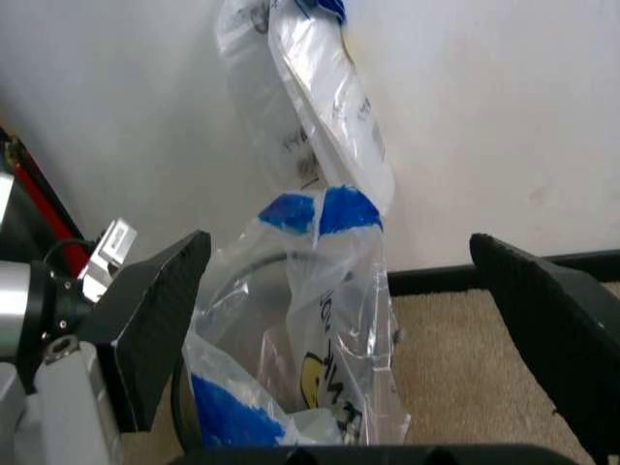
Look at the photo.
How far away from the viewer does pixel (43,91) sit?
Answer:
About 72.3 cm.
Now find how far pixel (168,443) is from pixel (140,80).
Answer:
About 57.0 cm.
What's the as-the-crow-flies distance from pixel (43,91) to pixel (427,147)?
Answer:
About 84.7 cm.
From where this photo was taken, how far away is pixel (168,443)?
Answer:
About 66.6 cm.
Guess how far pixel (234,26) is from the lens.
Answer:
About 48.2 cm.
Distance of pixel (427,147) from the lens?
Answer:
About 54.9 cm.
Do you think pixel (140,80) or pixel (80,205) is closer to the camera?
Answer:
Pixel (140,80).
